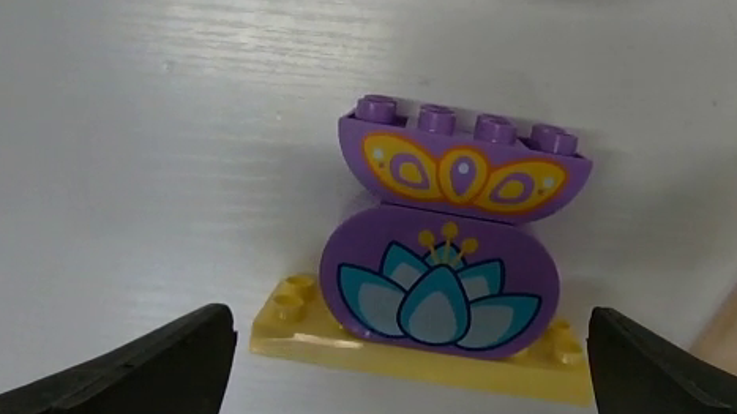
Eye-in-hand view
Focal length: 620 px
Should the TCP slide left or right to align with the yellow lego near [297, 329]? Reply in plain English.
To grasp the yellow lego near [297, 329], the jaws have to slide left.
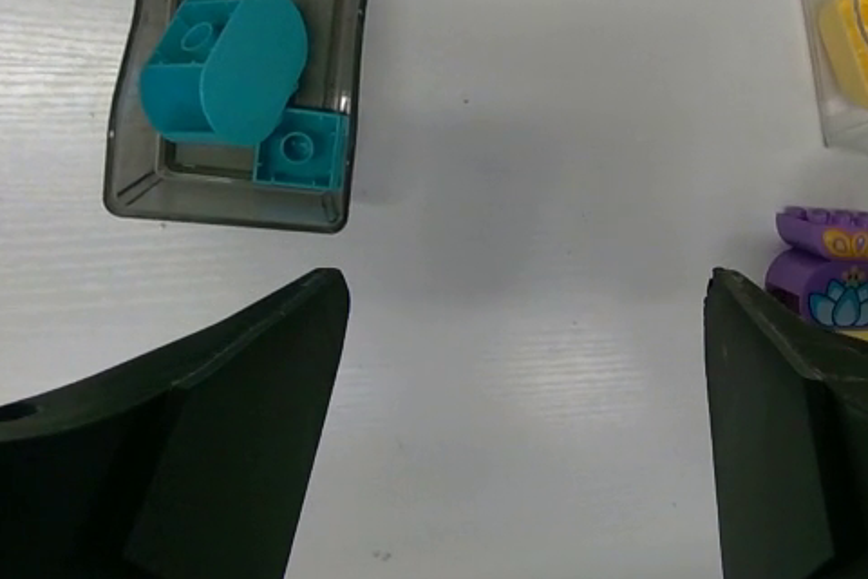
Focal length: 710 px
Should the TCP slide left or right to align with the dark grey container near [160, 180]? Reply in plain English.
To grasp the dark grey container near [160, 180], the jaws have to slide left.
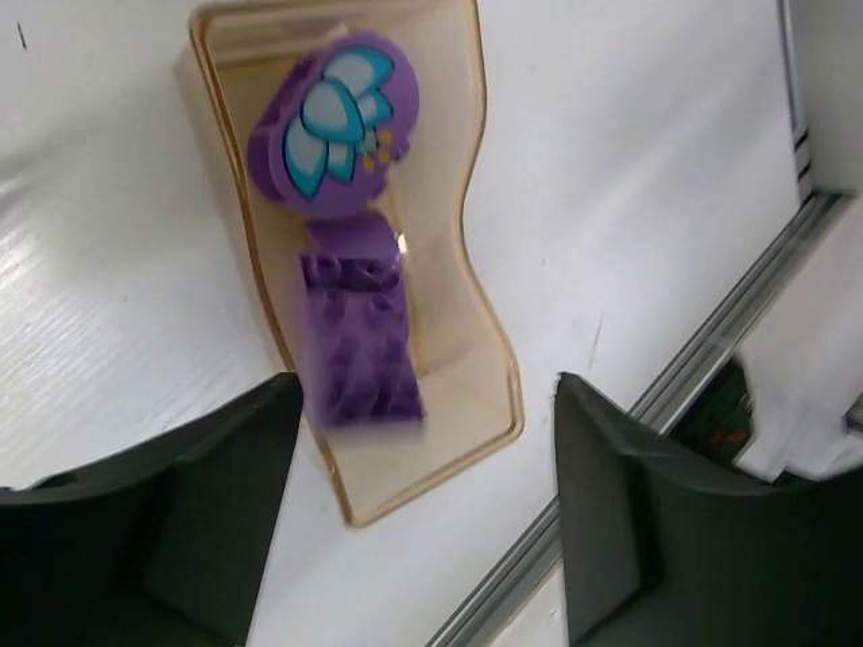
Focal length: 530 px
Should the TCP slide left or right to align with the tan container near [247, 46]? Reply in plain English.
To grasp the tan container near [247, 46], the jaws have to slide left.
